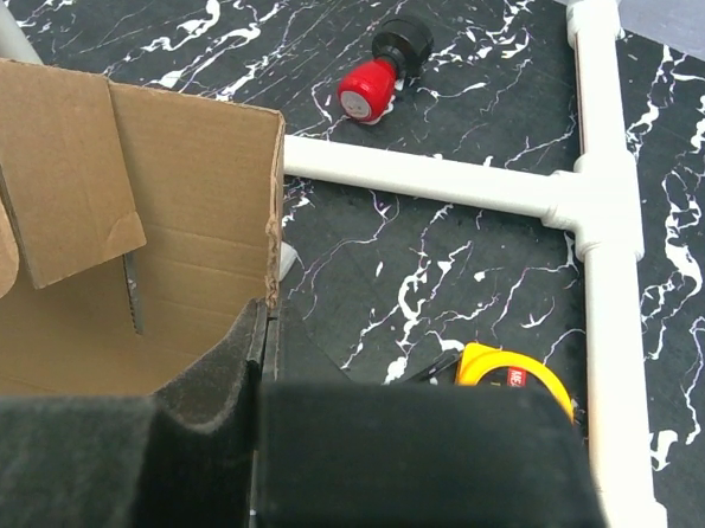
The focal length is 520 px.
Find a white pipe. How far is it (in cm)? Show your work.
Pixel: (461, 184)
Endpoints: (414, 195), (421, 157)
Span in the image = sqrt((421 - 414)^2 + (195 - 157)^2) = 39 px
True span ≈ 2.4 cm
Depth = focal length * true span / span in the image = 520 * 2.4 / 39 = 32.0 cm
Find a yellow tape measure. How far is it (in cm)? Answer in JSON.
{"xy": [482, 359], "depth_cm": 26.3}
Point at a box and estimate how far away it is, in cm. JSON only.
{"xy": [91, 148], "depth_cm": 15.2}
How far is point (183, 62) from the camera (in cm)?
40.5
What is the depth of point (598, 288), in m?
0.276
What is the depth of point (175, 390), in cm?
8.2
